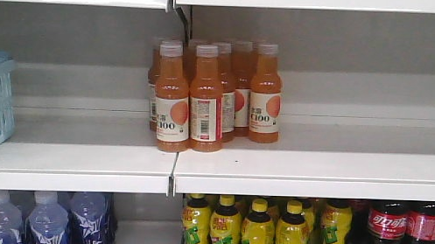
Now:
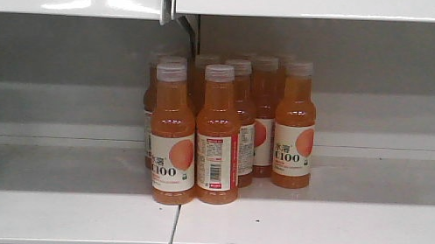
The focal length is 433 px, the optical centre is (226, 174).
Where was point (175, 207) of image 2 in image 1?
[174, 154]
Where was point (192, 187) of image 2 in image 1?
[187, 139]
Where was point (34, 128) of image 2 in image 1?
[58, 101]
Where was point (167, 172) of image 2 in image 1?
[168, 126]
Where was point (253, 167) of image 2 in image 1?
[234, 127]
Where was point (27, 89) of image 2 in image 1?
[53, 69]
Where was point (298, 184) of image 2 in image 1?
[269, 139]
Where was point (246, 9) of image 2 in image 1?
[223, 1]
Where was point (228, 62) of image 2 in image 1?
[214, 43]
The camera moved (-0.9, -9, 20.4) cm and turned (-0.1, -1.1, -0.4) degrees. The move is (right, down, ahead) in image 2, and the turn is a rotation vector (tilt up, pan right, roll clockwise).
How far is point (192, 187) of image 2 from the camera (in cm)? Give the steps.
In image 1: (187, 139)
Lens distortion: small
Corrected for the turn = (187, 139) rotated by (0.1, 1.1, 0.4) degrees = (196, 138)
Shift in y = 138 - 187 = -49 px
Pixels from centre = 138 - 174 = -36 px
Depth = (focal length * move down - pixels from centre * move ahead) / shift = (433 * (-9) - (-36) * 20.4) / (-49) = (-3897 - (-734.4)) / (-49) = -3162.6 / (-49) = 64.5 cm
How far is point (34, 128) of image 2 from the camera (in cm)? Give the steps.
In image 1: (58, 101)
Lens distortion: small
Corrected for the turn = (58, 101) rotated by (0.1, 1.1, 0.4) degrees = (68, 100)
Shift in x = 68 - 34 = 34 px
Pixels from centre = 68 - 226 = -158 px
Depth = (focal length * move right - pixels from centre * move ahead) / shift = (433 * (-0.9) - (-158) * 20.4) / 34 = (-389.7 - (-3223.2)) / 34 = 2833.5 / 34 = 83.3 cm
